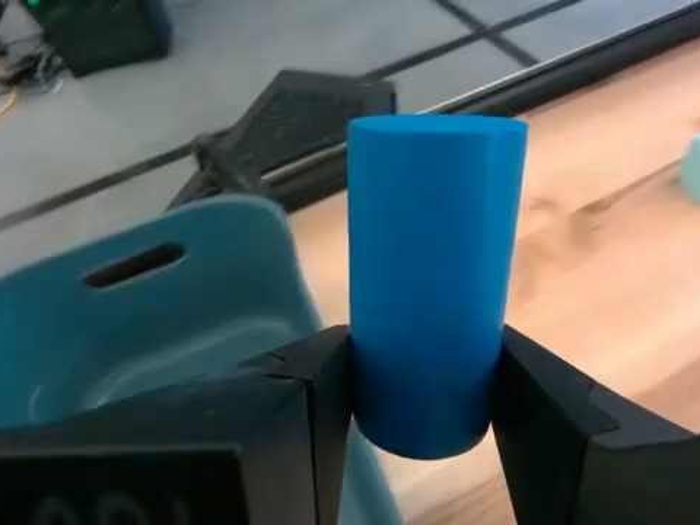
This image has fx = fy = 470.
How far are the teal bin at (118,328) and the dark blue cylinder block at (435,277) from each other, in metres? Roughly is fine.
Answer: 0.21m
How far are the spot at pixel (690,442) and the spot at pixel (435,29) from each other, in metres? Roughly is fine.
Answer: 2.23m
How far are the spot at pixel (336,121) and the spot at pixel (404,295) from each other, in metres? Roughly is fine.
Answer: 0.78m
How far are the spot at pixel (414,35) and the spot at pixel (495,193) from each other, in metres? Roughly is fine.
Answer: 2.17m
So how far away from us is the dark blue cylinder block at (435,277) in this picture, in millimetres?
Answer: 79mm
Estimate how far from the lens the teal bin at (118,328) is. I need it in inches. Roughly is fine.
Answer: 9in
